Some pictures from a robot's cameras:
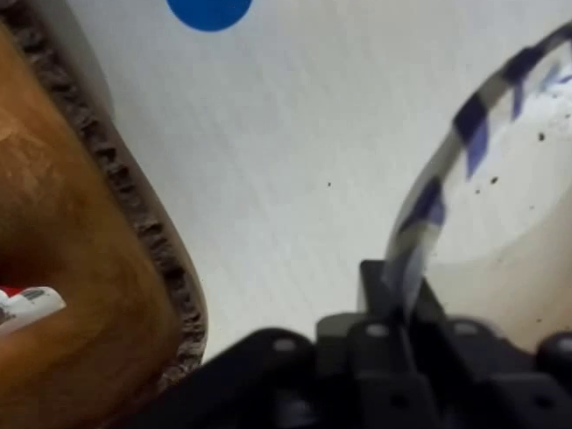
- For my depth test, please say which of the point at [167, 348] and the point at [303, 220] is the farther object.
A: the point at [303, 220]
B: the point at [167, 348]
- A
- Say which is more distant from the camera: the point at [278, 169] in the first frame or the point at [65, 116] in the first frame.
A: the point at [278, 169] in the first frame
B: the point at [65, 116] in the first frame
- A
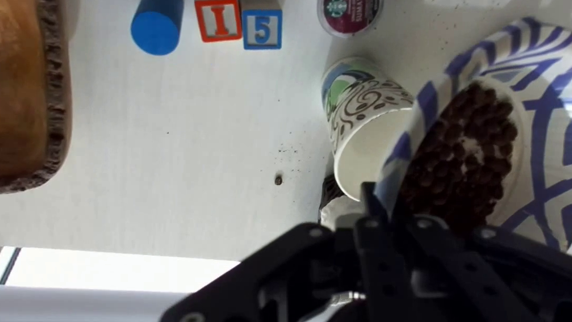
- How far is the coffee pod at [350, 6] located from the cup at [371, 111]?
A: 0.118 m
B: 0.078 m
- B
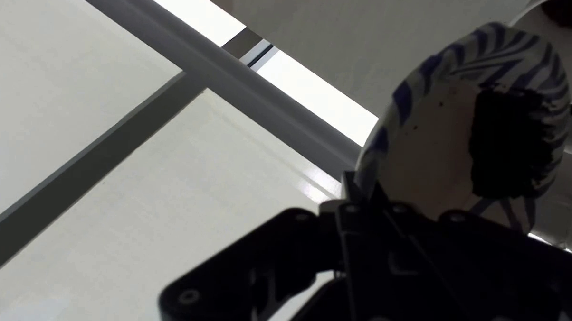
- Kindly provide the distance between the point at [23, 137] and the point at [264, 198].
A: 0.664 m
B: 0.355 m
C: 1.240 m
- B
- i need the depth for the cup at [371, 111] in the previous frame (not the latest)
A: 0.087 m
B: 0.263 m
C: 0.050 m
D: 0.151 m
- B
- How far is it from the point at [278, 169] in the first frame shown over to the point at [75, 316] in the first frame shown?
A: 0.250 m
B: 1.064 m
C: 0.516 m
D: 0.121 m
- D
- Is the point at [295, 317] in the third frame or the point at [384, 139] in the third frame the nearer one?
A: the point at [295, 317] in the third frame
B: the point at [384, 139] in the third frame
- A
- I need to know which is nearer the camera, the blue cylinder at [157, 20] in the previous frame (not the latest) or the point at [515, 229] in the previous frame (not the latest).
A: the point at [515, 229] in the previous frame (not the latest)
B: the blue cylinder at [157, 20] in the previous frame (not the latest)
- A
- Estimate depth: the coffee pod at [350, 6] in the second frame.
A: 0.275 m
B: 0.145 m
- A
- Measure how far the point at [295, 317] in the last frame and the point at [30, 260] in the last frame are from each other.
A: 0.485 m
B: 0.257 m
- A
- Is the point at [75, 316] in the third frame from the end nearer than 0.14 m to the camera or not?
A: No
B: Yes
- A
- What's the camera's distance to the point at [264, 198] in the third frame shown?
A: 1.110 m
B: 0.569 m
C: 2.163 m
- B
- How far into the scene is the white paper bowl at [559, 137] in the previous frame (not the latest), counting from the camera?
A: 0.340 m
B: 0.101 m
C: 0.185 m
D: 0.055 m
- C
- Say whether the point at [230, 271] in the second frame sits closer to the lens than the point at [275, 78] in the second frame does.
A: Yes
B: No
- A
